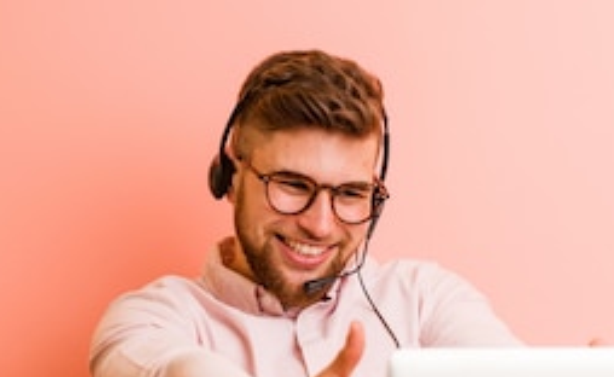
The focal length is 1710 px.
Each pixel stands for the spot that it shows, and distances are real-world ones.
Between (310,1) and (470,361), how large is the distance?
5.24ft

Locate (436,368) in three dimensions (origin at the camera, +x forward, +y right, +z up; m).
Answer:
(1.40, 0.10, -0.15)

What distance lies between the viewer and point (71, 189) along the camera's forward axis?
284cm

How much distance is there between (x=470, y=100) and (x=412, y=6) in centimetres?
19

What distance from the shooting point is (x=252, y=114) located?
259cm

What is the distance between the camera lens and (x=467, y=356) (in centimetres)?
141

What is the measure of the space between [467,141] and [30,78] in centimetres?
75

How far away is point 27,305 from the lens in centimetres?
282

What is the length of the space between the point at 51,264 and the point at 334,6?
65 cm

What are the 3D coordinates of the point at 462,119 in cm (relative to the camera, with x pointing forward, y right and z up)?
(298, 26, 12)

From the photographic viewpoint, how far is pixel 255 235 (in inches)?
102

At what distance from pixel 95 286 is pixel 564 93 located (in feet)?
2.86

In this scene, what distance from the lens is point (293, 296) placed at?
102 inches

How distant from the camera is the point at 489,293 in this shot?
2.98 m

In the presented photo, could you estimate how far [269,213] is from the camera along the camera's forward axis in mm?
2574

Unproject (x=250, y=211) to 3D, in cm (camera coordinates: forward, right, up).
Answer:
(260, -9, -3)

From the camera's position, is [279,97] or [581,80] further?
[581,80]

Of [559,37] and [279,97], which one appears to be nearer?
[279,97]

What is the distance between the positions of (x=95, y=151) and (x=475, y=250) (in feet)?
2.20

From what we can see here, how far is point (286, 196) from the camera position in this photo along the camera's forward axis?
8.44 feet
